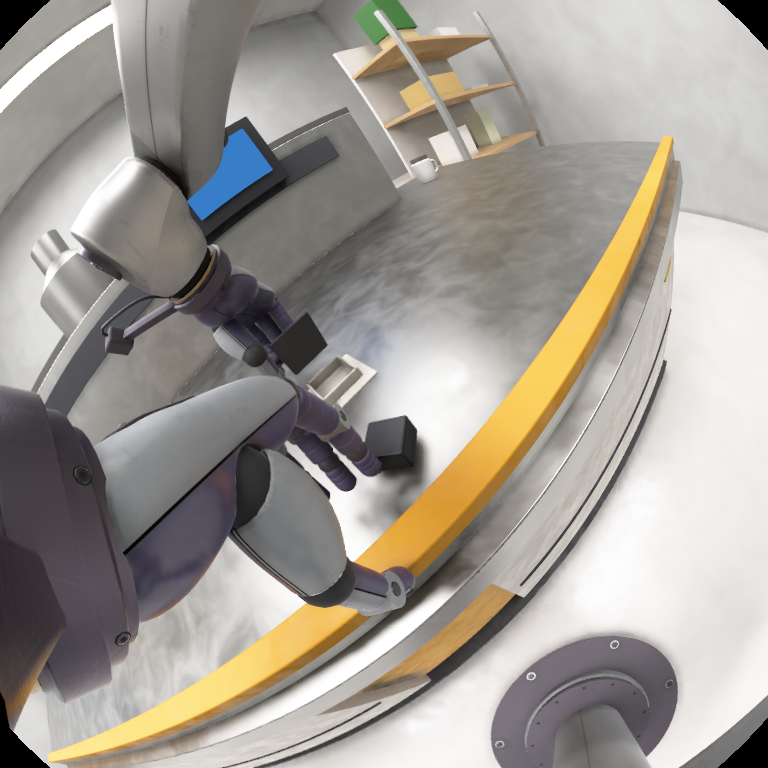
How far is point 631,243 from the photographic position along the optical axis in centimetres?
21.8

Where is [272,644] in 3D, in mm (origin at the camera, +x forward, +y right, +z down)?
(144, -75, 175)

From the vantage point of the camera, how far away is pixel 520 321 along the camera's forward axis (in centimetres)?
25.8

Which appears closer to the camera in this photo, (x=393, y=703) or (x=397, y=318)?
(x=397, y=318)

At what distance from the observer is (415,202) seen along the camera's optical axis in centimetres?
77.1

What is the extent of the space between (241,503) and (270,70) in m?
3.870

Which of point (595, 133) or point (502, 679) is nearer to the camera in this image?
point (502, 679)

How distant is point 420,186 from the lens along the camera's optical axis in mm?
932

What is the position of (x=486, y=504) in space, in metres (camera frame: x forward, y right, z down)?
(0.183, 0.067, 0.079)

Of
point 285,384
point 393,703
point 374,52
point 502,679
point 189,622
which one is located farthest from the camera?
point 374,52

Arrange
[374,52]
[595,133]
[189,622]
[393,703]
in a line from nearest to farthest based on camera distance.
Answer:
[189,622] → [393,703] → [374,52] → [595,133]

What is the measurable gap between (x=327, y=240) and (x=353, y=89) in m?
3.312

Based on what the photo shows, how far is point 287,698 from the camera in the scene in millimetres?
144

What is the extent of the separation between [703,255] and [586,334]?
2122 mm

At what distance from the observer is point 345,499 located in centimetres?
22.7

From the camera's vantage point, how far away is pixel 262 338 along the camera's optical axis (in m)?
0.363

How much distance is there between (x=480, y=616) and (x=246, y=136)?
1.300 m

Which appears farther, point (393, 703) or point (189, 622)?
point (393, 703)

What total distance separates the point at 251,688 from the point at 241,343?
29.4 cm

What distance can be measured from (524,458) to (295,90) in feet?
12.363

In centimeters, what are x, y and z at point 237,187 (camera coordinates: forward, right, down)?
(58.1, -35.7, -47.9)

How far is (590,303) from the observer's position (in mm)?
204

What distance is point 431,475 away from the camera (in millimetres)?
205
